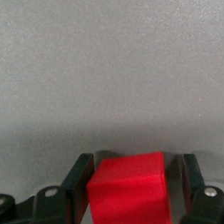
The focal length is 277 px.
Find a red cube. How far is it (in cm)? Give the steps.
Pixel: (131, 202)
Endpoints: (90, 207), (168, 197)
Apparent size = sqrt((168 - 90)**2 + (207 - 197)**2) = 79 px
True size ~ 3.5 cm
Distance = focal length * true size / apparent size = 277 * 3.5 / 79 = 12.3 cm
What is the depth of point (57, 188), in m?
0.118
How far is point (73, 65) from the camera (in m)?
0.160
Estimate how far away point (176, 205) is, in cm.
15.9
